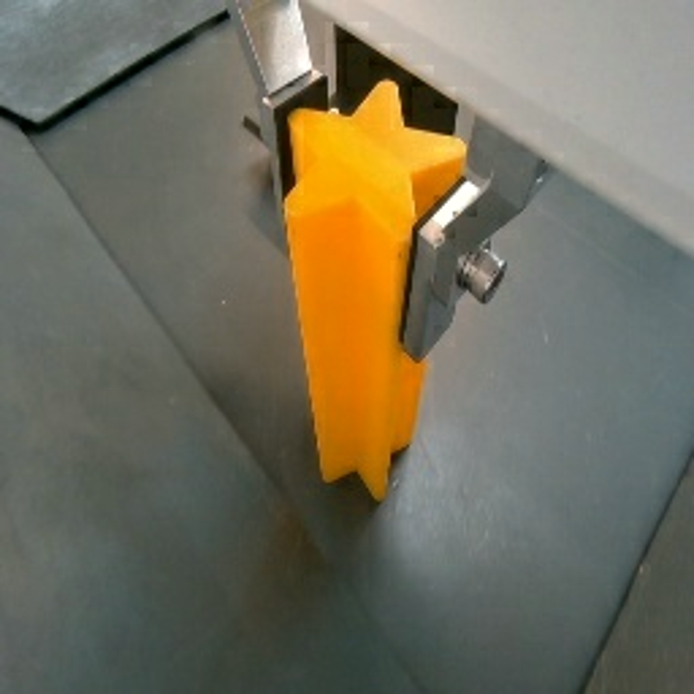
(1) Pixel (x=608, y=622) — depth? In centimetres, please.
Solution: About 20.1 centimetres.
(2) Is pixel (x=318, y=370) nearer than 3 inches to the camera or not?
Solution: No
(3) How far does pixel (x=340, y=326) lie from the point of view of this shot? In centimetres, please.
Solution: I'd say 15.0 centimetres.
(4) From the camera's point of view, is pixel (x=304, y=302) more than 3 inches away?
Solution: Yes
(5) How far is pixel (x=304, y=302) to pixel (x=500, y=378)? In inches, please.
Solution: Just about 6.4 inches.
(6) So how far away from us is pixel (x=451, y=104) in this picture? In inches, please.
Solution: Depth: 11.5 inches.
